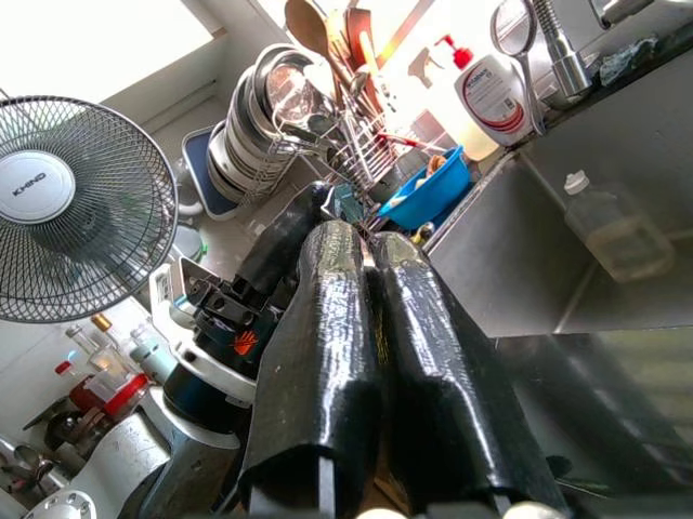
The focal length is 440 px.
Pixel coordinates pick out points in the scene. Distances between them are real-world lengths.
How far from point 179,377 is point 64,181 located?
20.42 inches

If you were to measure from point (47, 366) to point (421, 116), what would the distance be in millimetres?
923

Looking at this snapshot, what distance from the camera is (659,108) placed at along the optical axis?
1.581 feet

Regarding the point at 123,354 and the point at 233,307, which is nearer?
the point at 233,307

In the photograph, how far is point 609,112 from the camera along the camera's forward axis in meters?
0.518

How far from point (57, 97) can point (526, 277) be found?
70.0cm

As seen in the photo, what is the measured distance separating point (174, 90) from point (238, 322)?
0.944 meters

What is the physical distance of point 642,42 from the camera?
0.471 metres

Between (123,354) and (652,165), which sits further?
(123,354)

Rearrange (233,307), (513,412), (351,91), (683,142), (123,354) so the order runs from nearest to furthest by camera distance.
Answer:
(513,412) < (233,307) < (683,142) < (351,91) < (123,354)

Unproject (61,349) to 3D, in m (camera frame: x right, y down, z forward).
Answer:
(-0.618, 0.213, 0.929)

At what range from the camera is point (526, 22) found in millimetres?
557

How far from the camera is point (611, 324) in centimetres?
53.5

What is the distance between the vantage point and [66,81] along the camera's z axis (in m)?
0.841

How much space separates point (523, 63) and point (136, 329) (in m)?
0.864

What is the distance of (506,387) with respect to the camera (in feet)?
0.200

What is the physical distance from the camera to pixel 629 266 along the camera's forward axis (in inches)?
21.71

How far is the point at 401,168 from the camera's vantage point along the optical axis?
0.806 meters

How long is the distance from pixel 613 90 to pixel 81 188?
71.5 centimetres

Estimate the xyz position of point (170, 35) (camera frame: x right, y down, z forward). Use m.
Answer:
(-0.377, -0.461, 0.922)

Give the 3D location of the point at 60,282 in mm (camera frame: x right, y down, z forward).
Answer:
(-416, 46, 624)

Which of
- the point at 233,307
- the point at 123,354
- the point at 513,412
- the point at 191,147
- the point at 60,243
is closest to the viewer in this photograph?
the point at 513,412
